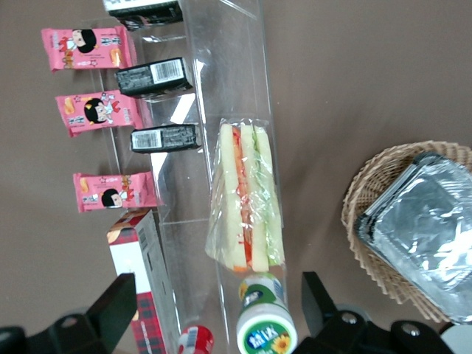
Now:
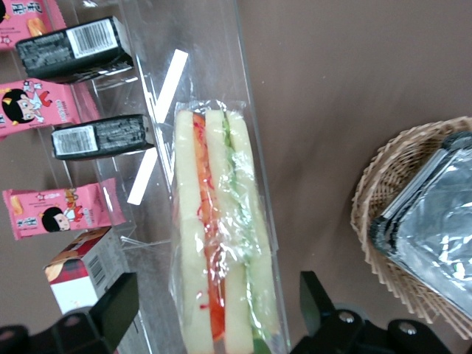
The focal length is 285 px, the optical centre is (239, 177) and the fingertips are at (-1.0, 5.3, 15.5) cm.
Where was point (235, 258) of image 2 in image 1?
[259, 218]
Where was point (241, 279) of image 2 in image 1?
[262, 231]
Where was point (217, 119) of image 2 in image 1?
[249, 132]
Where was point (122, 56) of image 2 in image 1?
[185, 83]
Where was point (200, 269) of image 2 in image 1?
[238, 222]
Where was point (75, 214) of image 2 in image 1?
[127, 195]
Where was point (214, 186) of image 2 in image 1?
[246, 175]
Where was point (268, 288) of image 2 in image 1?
[278, 238]
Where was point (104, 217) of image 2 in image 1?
[149, 199]
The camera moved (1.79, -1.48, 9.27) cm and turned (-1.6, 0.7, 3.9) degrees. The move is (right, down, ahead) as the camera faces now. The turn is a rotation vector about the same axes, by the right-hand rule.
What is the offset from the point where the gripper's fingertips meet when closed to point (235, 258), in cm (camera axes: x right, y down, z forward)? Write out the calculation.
Same point in image 1: (259, 218)
Lens distortion: small
Corrected for the turn = (259, 218) rotated by (1.6, -0.7, -3.9) degrees = (258, 209)
Shift in y = 209 - 258 = -49 px
Pixels from centre = 209 - 177 = 32 px
Depth = (focal length * move down - pixels from centre * move ahead) / shift = (285 * (-1.48) - 32 * 9.27) / (-49) = (-421.8 - 296.64) / (-49) = -718.44 / (-49) = 14.7 cm
Right of the camera = (x - centre x) * depth / focal length = (235 - 239) * 14.7 / 285 = -0.2 cm
Down from the camera = (y - centre y) * depth / focal length = (258 - 177) * 14.7 / 285 = 4.2 cm
From the fingertips = (right, down, depth) - fingertips = (-0.2, 4.2, 14.7) - (-1.0, 5.3, 15.5) = (0.8, -1.1, -0.8) cm
Between the fingers? maybe
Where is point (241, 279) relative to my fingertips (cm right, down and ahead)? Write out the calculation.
Same point in image 1: (262, 231)
Lens distortion: small
Corrected for the turn = (262, 231) rotated by (1.6, -0.7, -3.9) degrees = (262, 221)
Shift in y = 221 - 279 = -58 px
Pixels from centre = 221 - 177 = 44 px
Depth = (focal length * move down - pixels from centre * move ahead) / shift = (285 * (-1.48) - 44 * 9.27) / (-58) = (-421.8 - 407.88) / (-58) = -829.68 / (-58) = 14.3 cm
Right of the camera = (x - centre x) * depth / focal length = (241 - 239) * 14.3 / 285 = 0.1 cm
Down from the camera = (y - centre y) * depth / focal length = (279 - 177) * 14.3 / 285 = 5.1 cm
From the fingertips = (right, down, depth) - fingertips = (0.1, 5.1, 14.3) - (-1.0, 5.3, 15.5) = (1.1, -0.2, -1.2) cm
Between the fingers? yes
